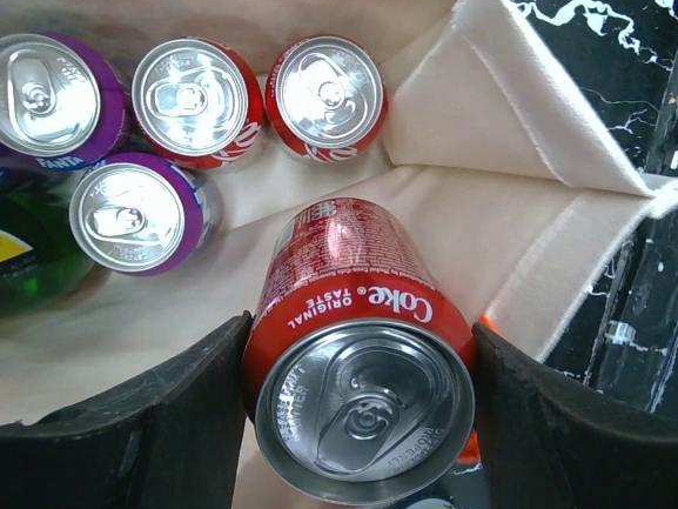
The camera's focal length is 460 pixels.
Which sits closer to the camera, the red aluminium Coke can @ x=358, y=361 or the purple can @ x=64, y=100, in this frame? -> the red aluminium Coke can
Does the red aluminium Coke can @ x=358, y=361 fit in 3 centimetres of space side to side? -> nope
